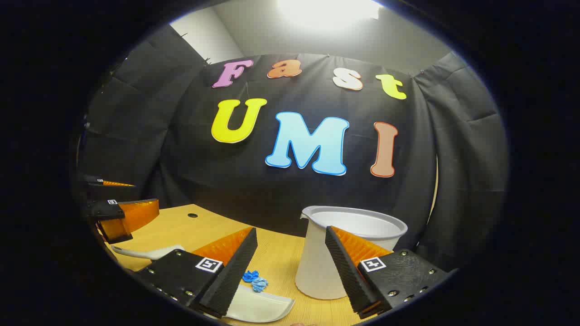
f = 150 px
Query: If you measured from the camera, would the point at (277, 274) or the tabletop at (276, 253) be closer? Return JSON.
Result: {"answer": "point at (277, 274)"}
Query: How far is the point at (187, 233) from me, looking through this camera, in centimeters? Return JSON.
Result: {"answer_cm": 36.7}
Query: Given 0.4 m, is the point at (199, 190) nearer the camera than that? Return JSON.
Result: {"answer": false}
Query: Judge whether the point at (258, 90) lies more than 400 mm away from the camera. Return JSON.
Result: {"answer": true}
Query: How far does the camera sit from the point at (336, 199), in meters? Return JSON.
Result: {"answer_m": 0.503}
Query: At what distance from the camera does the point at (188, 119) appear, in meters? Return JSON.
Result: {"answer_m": 0.645}
